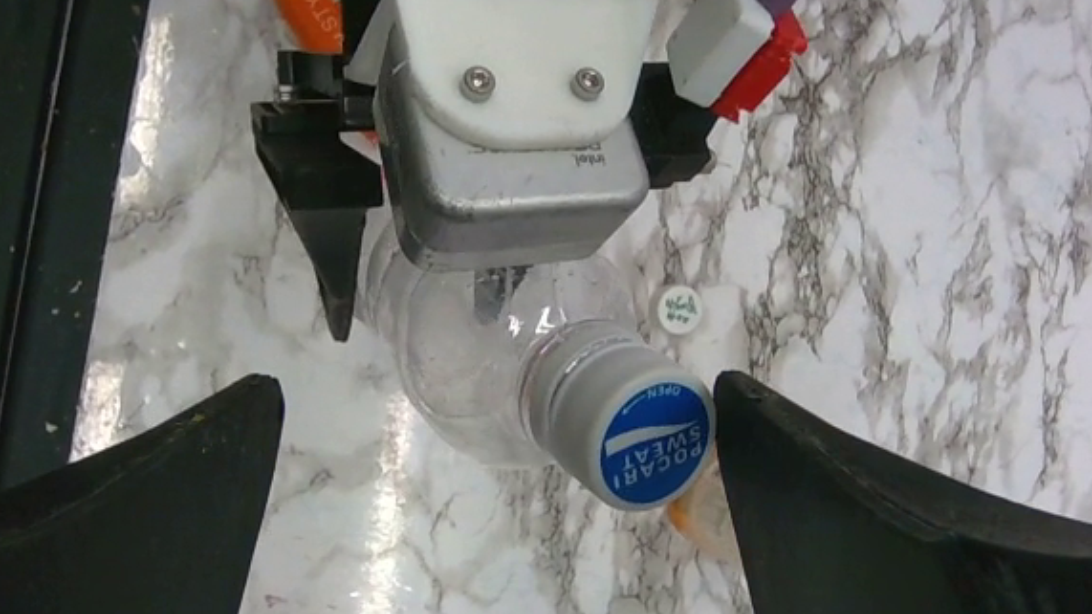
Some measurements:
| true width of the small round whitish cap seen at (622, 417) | 38 mm |
